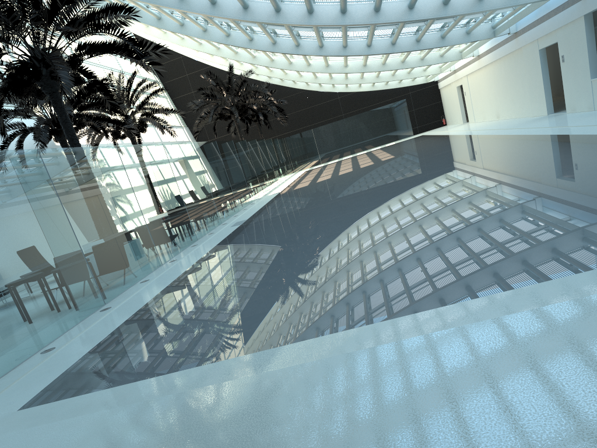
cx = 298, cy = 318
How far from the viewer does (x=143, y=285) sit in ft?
31.1

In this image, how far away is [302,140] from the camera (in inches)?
1506

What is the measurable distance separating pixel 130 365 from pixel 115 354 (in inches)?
26.5

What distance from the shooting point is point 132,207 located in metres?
10.6

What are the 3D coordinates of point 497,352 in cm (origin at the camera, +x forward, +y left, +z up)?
(305, -120, -20)

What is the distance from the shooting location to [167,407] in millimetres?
3764

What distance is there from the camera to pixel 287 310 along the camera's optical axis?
5.36 meters

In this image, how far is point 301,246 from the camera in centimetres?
866

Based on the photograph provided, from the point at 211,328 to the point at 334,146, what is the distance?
35.3 meters

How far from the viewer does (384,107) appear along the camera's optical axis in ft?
121

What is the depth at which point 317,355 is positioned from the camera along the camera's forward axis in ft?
12.8

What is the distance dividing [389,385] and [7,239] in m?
5.95

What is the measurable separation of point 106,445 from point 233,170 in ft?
59.0

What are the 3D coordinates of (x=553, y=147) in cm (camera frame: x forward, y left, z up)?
(1076, -540, 361)

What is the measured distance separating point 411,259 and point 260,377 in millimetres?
2767

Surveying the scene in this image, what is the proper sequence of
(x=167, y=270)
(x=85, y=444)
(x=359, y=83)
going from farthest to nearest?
(x=359, y=83) → (x=167, y=270) → (x=85, y=444)

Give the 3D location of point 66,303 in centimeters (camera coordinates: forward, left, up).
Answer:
(767, 350, 23)

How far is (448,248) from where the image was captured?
5.75m

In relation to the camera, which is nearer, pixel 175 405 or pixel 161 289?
pixel 175 405

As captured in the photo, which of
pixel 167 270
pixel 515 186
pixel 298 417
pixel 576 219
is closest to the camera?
pixel 298 417

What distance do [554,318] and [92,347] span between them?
523 cm

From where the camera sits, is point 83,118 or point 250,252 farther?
point 83,118

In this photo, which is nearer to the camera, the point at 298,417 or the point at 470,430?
the point at 470,430
